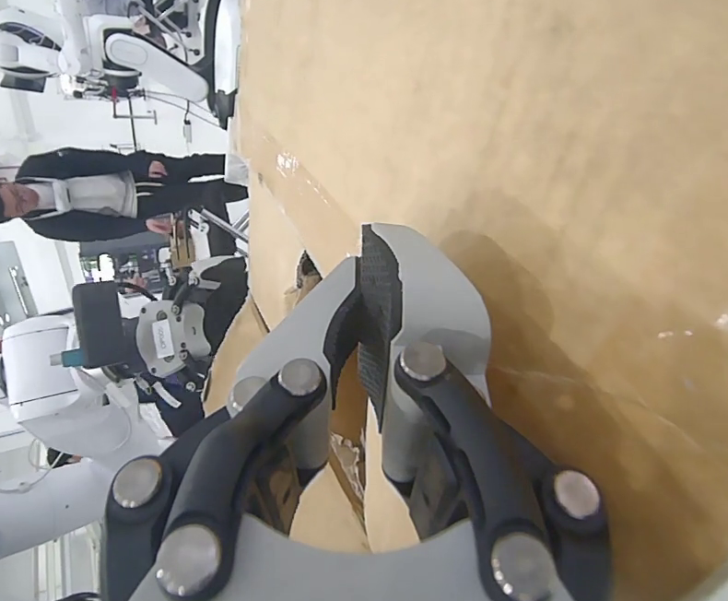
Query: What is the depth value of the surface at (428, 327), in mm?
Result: Somewhere near 97 millimetres.
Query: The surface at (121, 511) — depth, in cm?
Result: 6.7 centimetres.
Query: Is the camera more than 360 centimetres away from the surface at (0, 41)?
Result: No
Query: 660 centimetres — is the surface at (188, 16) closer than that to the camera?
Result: Yes
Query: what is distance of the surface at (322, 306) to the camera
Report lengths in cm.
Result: It's 10.9 centimetres away.
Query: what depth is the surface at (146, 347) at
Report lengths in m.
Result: It's 0.429 metres away.
